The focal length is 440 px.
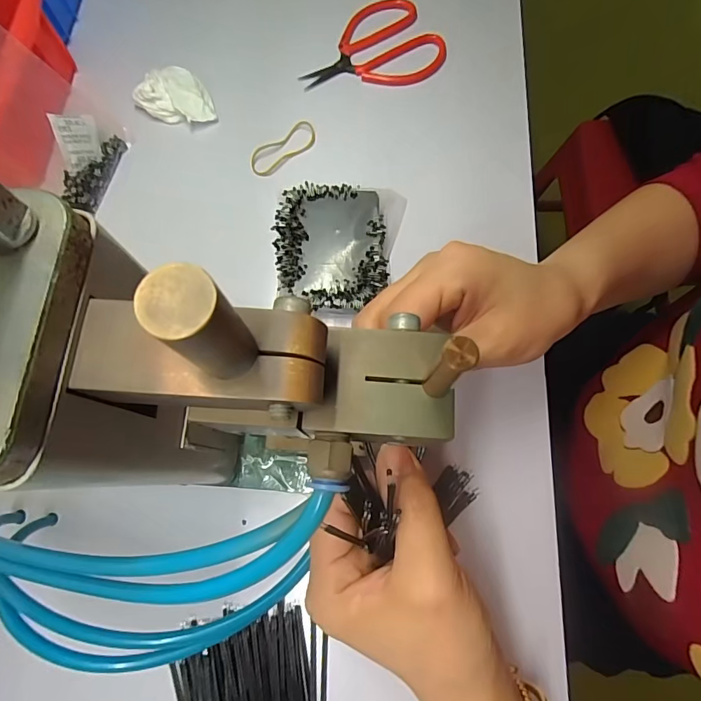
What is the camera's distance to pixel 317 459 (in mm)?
116

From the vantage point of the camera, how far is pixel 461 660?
0.168 meters

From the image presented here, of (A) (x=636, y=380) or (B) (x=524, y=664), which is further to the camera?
(A) (x=636, y=380)

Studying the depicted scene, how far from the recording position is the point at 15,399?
0.282 feet

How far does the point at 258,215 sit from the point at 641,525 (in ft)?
1.209

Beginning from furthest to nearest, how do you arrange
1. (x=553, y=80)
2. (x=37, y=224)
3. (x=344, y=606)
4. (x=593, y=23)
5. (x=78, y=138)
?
(x=553, y=80), (x=593, y=23), (x=78, y=138), (x=344, y=606), (x=37, y=224)

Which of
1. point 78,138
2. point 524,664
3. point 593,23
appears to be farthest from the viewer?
point 593,23

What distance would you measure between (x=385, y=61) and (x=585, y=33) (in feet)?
1.091

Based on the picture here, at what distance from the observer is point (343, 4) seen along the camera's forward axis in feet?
1.662

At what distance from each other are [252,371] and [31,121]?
1.031ft

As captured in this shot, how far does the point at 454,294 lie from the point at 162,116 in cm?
28.3

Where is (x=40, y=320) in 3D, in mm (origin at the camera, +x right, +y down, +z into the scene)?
(-65, -6, 91)

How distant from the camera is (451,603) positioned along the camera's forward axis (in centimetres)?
16.3

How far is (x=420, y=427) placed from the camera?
0.116m

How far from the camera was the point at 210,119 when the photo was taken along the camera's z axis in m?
0.332

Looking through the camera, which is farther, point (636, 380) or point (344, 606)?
point (636, 380)

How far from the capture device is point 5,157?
291mm

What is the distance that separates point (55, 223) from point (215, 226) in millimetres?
294

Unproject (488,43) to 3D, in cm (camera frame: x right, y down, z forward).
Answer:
(16.2, -36.0, 51.3)

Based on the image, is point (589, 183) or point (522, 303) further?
point (589, 183)

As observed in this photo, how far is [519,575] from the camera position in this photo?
25.3 centimetres

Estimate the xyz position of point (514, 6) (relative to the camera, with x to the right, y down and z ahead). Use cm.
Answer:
(17.6, -36.8, 46.7)

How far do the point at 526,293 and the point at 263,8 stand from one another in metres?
0.529
